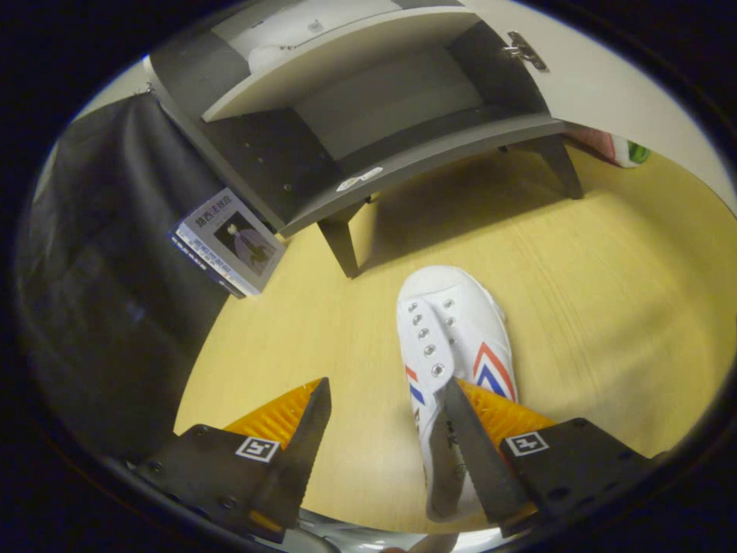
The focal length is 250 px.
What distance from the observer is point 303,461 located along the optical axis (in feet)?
0.250

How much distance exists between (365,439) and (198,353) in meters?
0.608

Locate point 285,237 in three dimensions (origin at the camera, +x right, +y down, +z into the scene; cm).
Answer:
(-9.6, -5.2, 27.7)

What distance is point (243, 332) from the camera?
17.00 inches

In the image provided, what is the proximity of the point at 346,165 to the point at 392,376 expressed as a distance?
338 mm

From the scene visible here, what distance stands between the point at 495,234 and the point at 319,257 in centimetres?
30.9

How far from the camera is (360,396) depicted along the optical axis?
214 mm

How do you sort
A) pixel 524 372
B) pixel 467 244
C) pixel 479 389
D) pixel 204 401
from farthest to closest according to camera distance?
pixel 204 401
pixel 467 244
pixel 524 372
pixel 479 389

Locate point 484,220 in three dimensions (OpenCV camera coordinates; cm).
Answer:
(14.2, -8.1, 28.3)

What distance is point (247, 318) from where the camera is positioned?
18.25 inches

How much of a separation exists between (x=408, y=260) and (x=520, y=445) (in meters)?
0.270

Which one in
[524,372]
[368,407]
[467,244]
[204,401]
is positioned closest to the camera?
[524,372]

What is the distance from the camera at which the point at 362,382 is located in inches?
8.84

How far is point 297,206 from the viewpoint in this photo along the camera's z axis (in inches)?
11.66

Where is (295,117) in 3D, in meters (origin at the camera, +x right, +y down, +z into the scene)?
(-0.145, -0.346, 0.371)

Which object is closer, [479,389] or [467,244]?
[479,389]

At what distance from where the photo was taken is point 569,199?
0.740 feet

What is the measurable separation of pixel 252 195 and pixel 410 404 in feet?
0.936

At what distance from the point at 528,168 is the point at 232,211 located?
0.600 metres

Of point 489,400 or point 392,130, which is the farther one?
point 392,130

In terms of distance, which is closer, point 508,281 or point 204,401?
point 508,281

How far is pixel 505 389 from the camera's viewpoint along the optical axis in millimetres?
122

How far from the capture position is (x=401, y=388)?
7.97 inches
